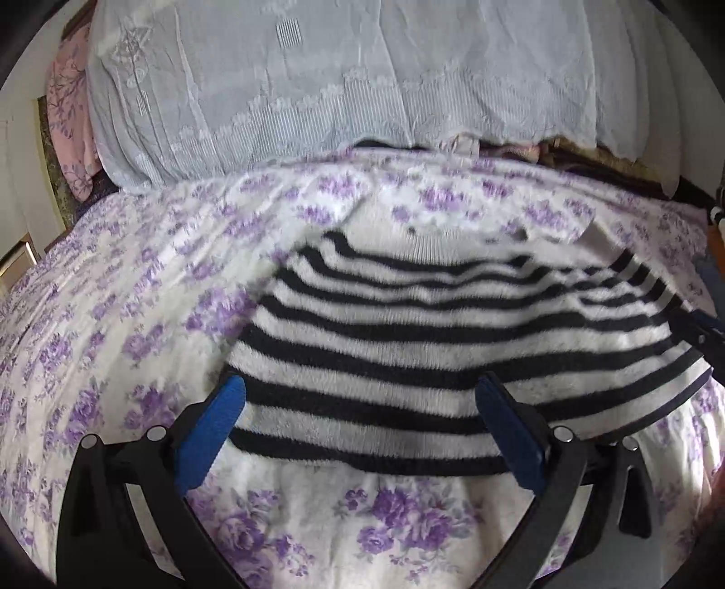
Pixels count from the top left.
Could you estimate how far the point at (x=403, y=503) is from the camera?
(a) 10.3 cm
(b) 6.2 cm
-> (a) 10.3 cm
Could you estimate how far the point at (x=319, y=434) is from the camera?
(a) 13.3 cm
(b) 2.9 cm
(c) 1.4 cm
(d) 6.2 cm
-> (a) 13.3 cm
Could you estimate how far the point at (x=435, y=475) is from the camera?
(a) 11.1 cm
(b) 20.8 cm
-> (a) 11.1 cm
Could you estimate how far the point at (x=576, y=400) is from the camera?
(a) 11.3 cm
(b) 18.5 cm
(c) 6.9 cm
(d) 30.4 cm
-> (a) 11.3 cm
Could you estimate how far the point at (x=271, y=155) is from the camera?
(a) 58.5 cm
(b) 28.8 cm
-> (a) 58.5 cm
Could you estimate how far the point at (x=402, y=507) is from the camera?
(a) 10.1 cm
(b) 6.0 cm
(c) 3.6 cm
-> (a) 10.1 cm
